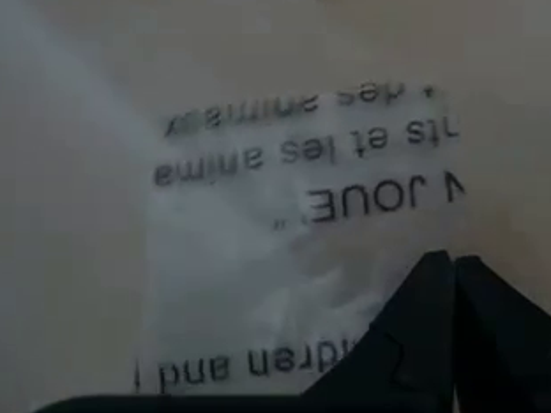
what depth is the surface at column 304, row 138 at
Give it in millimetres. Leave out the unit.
115
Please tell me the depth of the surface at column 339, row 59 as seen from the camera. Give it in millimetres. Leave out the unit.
118
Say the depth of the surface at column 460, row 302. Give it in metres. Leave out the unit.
0.082
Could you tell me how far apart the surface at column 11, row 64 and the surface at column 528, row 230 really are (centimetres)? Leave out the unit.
11.6
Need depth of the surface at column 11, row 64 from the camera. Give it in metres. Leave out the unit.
0.138
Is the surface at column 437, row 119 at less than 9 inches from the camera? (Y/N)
Y
